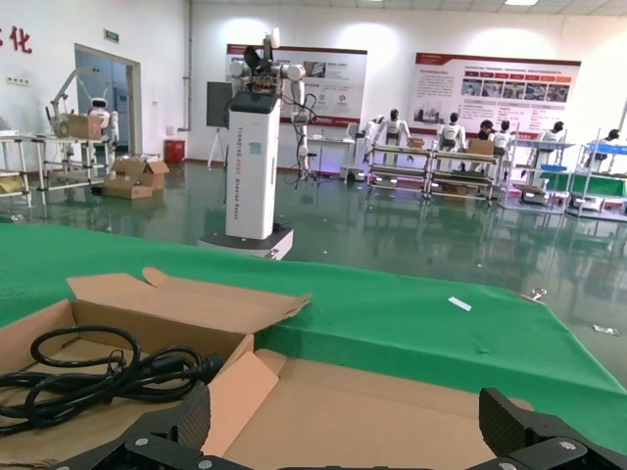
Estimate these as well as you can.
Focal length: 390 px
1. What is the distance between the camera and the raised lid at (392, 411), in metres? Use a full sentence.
The camera's distance to the raised lid at (392, 411) comes out to 0.40 metres.
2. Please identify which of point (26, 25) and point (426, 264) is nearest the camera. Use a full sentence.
Between point (26, 25) and point (426, 264), the one more in the foreground is point (426, 264).
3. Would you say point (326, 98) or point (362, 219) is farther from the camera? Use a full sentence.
Between point (326, 98) and point (362, 219), the greater distance from the camera belongs to point (326, 98).
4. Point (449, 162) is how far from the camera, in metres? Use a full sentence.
The estimated depth of point (449, 162) from the camera is 5.90 metres.
